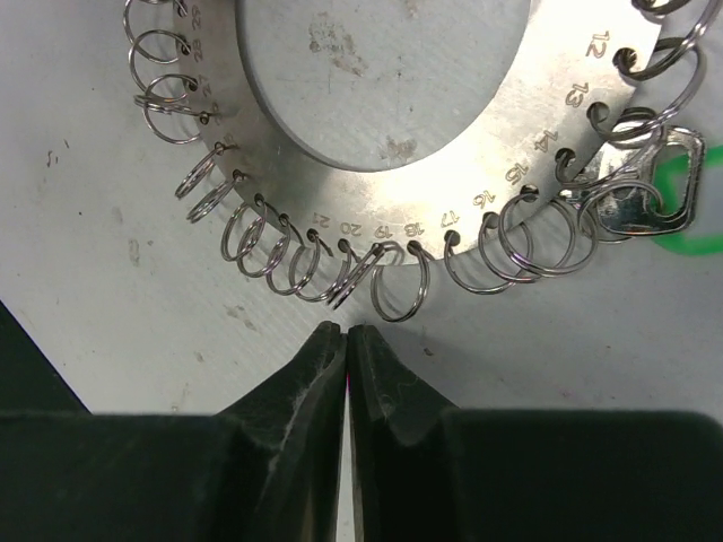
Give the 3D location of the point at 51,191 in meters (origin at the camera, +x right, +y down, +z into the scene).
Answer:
(-0.143, -0.037, 0.222)

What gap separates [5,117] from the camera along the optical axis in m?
0.23

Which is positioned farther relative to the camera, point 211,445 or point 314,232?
point 314,232

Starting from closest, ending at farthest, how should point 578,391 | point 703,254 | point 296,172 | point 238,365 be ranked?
point 703,254 < point 578,391 < point 296,172 < point 238,365

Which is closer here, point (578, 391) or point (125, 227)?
point (578, 391)

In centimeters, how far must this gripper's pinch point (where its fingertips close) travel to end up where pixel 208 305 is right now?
6.9

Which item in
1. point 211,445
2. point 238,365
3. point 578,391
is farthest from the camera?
point 238,365

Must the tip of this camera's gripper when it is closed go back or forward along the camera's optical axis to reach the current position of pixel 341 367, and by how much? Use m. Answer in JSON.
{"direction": "back", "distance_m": 0.023}

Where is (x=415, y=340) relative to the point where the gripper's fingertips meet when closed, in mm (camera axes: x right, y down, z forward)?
(21, 3, 0)

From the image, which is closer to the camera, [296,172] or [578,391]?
[578,391]

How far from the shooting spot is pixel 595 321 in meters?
0.12

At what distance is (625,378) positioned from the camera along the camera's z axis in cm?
12.3

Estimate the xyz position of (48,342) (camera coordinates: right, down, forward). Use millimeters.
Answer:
(-169, 39, 261)

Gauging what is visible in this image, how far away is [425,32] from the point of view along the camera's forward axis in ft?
0.41

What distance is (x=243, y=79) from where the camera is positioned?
0.15 m

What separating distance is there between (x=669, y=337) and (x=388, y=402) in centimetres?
7.5

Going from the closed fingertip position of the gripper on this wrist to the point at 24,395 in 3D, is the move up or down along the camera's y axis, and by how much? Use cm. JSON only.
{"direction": "down", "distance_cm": 5.6}

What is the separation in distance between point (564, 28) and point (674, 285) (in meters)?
0.06

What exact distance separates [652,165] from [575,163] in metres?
0.02

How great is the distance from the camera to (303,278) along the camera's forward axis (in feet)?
0.54

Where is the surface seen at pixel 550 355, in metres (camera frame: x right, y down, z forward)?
(0.050, 0.022, 0.131)

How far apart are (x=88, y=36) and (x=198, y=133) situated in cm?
6.4

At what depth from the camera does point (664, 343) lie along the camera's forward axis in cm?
11.7

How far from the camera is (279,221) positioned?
161mm

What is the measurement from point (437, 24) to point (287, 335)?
4.31 inches

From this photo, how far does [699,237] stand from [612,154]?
26 millimetres

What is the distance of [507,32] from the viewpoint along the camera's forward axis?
11.6 cm
